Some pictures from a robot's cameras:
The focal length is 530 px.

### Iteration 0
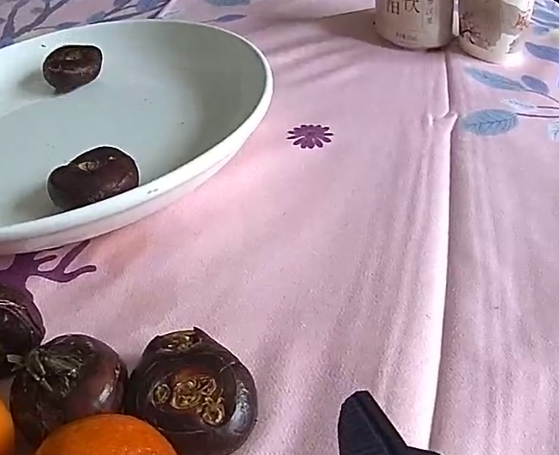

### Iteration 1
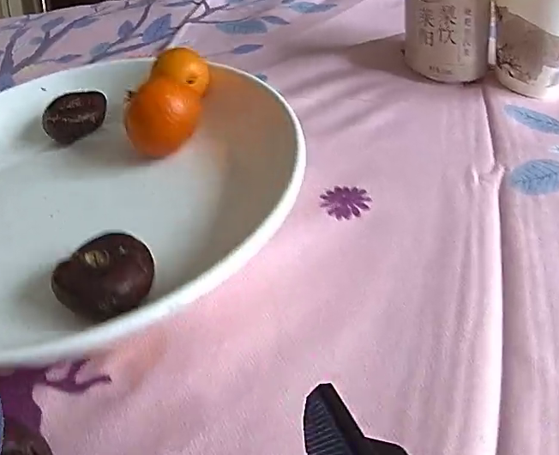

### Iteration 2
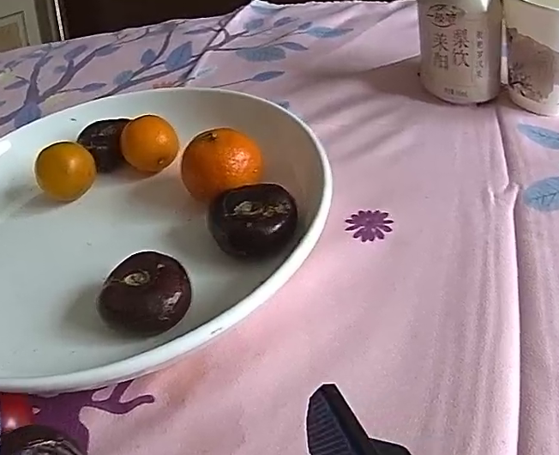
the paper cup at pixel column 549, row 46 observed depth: 31.4 cm
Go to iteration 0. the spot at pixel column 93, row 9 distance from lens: 48.9 cm
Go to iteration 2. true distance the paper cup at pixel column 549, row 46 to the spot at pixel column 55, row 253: 34.5 cm
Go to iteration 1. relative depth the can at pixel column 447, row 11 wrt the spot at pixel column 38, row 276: 9.6 cm
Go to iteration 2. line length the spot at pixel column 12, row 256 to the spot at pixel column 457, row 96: 32.1 cm
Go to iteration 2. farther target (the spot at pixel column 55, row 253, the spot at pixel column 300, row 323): The spot at pixel column 55, row 253
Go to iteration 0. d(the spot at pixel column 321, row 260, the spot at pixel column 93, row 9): 40.9 cm
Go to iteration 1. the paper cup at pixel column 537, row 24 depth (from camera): 30.2 cm
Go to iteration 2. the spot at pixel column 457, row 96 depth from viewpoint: 36.8 cm
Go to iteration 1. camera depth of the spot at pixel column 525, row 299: 21.1 cm
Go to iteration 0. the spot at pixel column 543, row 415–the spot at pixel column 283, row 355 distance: 10.0 cm
